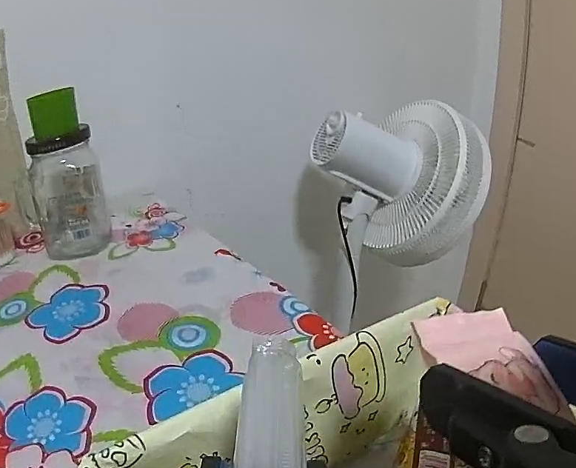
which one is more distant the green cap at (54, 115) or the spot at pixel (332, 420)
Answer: The green cap at (54, 115).
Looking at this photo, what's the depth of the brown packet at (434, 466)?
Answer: 174 mm.
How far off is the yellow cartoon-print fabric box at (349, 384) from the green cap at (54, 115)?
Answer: 393 mm.
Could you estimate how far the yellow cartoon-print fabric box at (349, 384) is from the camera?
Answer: 198 mm.
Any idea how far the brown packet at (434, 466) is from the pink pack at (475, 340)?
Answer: 81 mm.
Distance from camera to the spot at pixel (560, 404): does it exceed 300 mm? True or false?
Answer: False.
